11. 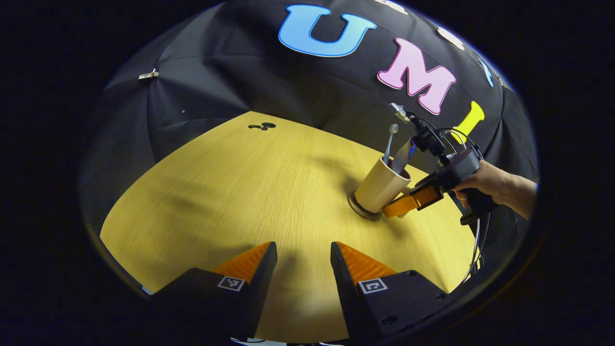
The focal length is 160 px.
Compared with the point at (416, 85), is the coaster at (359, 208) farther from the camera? No.
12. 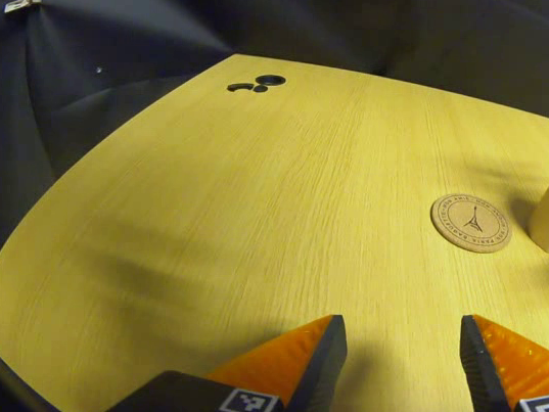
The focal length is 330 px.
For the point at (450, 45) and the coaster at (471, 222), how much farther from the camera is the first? About 19.6 cm.
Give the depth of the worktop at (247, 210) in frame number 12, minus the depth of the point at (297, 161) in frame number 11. -7.3 cm.
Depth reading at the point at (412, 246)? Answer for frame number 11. About 24.6 cm.
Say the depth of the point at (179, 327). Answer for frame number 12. About 21.6 cm.
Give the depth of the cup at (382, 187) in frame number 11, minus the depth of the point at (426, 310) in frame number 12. 3.4 cm.
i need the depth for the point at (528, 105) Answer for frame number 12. About 50.6 cm.
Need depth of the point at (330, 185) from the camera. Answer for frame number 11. About 34.0 cm.
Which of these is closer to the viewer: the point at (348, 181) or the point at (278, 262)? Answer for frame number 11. The point at (278, 262).
